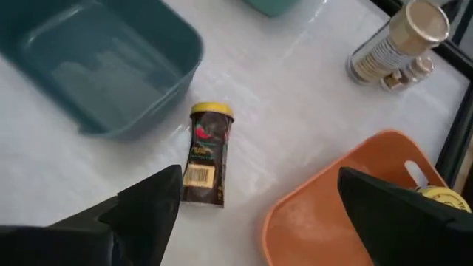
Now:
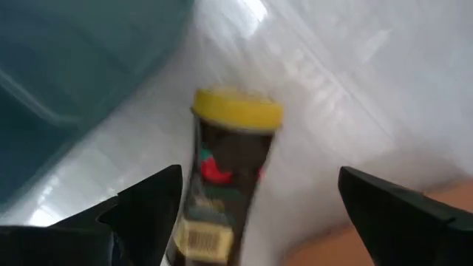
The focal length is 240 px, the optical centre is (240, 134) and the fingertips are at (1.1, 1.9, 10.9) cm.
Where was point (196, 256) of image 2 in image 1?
[195, 184]
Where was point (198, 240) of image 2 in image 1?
[196, 174]
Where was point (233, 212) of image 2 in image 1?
[214, 154]
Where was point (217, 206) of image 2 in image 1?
[206, 152]
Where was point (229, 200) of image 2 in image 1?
[212, 148]
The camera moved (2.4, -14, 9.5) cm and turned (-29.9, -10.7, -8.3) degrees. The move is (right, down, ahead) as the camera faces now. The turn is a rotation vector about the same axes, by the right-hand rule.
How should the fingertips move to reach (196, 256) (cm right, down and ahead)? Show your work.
In image 1: (195, 184)
Lens distortion: small
With the camera's turn undone = (195, 184) rotated by (29.9, 10.7, 8.3) degrees = (243, 52)
Shift in y = 52 - 256 = -204 px
Pixels from centre = 52 - 134 = -82 px
Depth = (focal length * move down - pixels from centre * move ahead) / shift = (240 * (-14) - (-82) * 9.5) / (-204) = (-3360 - (-779)) / (-204) = -2581 / (-204) = 12.7 cm
Right of the camera = (x - centre x) * depth / focal length = (196 - 240) * 12.7 / 240 = -2.3 cm
Down from the camera = (y - centre y) * depth / focal length = (256 - 134) * 12.7 / 240 = 6.5 cm
From the fingertips = (right, down, depth) - fingertips = (-2.3, 6.5, 12.7) - (1.1, 1.9, 10.9) = (-3.4, 4.6, 1.8) cm
If I closed now, would that point be between the fingertips? no
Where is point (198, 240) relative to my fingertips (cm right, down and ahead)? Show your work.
In image 1: (196, 174)
Lens distortion: small
With the camera's turn undone = (196, 174) rotated by (29.9, 10.7, 8.3) degrees = (245, 41)
Shift in y = 41 - 240 = -199 px
Pixels from centre = 41 - 134 = -93 px
Depth = (focal length * move down - pixels from centre * move ahead) / shift = (240 * (-14) - (-93) * 9.5) / (-199) = (-3360 - (-883.5)) / (-199) = -2476.5 / (-199) = 12.4 cm
Right of the camera = (x - centre x) * depth / focal length = (198 - 240) * 12.4 / 240 = -2.2 cm
Down from the camera = (y - centre y) * depth / focal length = (240 - 134) * 12.4 / 240 = 5.5 cm
From the fingertips = (right, down, depth) - fingertips = (-2.2, 5.5, 12.4) - (1.1, 1.9, 10.9) = (-3.3, 3.6, 1.5) cm
If I closed now, would that point be between the fingertips? no
